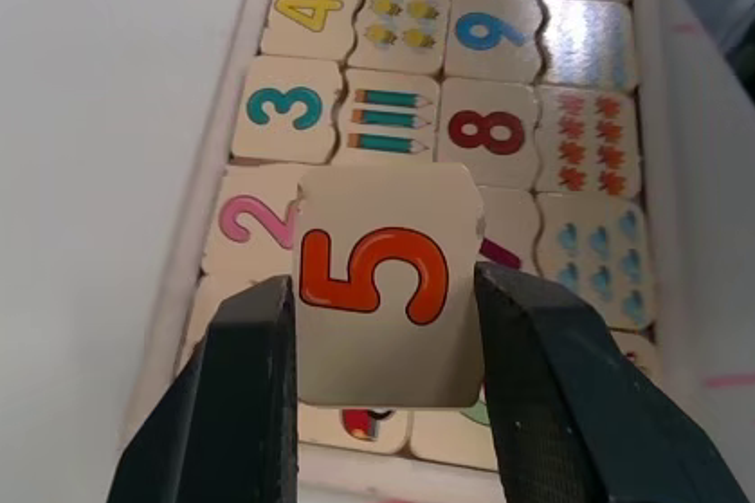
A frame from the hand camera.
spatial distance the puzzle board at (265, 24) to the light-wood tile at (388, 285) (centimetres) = 15.7
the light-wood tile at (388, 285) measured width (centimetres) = 2.5
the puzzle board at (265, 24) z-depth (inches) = 9.3
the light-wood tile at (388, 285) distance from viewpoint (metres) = 0.100
